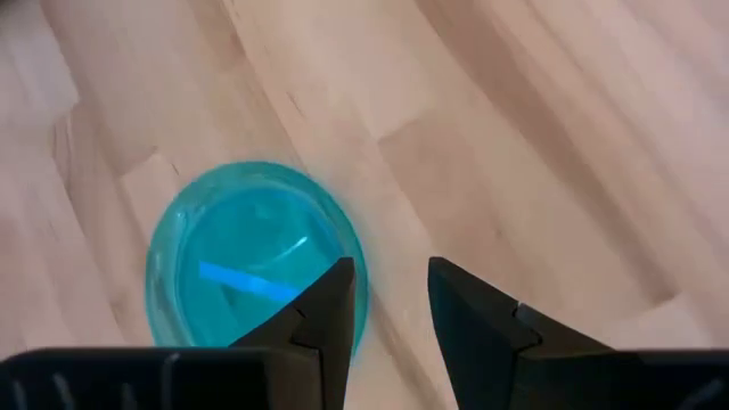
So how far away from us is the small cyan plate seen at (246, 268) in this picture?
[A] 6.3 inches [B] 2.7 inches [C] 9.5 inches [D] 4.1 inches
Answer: C
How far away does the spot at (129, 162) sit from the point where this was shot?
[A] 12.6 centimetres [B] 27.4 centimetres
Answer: B
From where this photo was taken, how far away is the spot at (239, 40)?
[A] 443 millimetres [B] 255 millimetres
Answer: B
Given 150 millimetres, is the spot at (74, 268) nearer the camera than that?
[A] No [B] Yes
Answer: A
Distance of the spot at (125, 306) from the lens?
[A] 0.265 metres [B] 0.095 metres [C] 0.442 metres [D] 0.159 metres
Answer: A
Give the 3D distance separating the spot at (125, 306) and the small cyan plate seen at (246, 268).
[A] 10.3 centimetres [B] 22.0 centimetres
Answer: A
